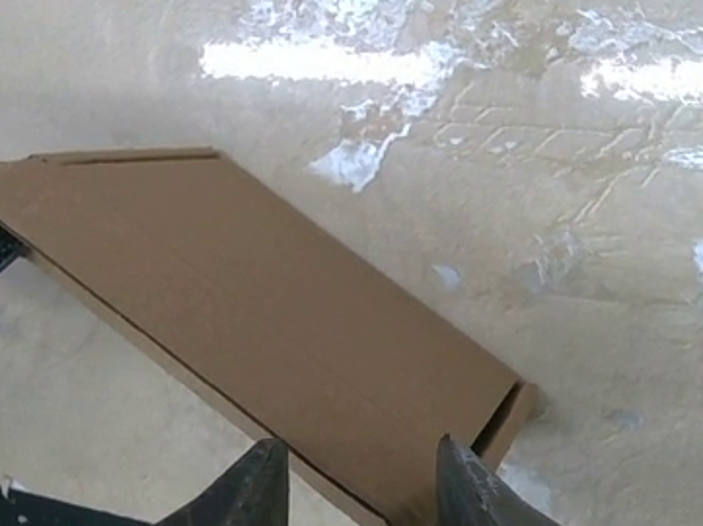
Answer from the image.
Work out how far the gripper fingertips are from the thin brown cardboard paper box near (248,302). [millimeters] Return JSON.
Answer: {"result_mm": 65}
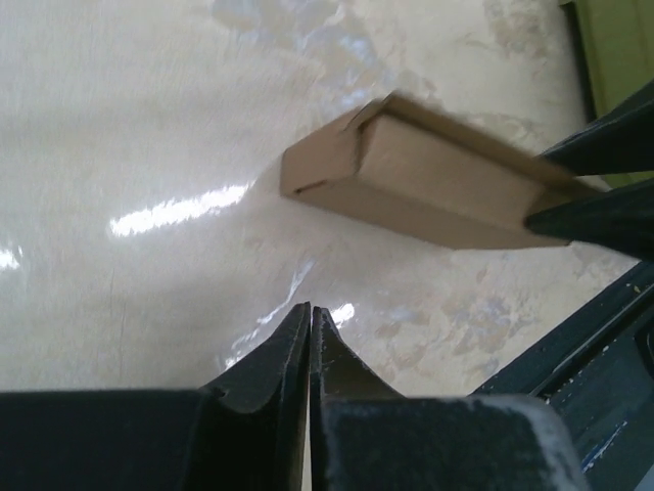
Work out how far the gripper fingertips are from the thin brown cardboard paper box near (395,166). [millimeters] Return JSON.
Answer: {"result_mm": 64}
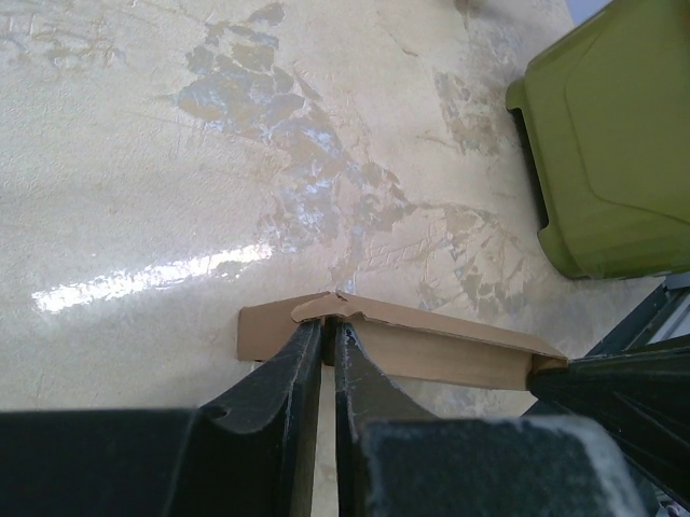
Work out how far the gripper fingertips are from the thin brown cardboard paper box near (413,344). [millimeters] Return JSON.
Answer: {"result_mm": 45}
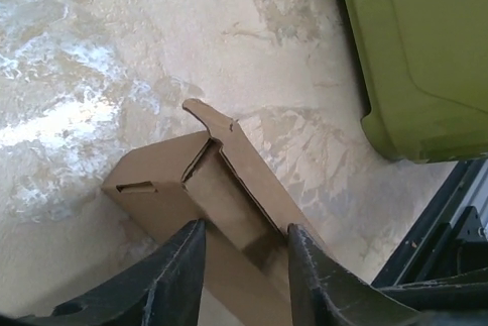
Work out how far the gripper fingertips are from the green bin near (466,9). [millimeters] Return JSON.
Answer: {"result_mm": 242}
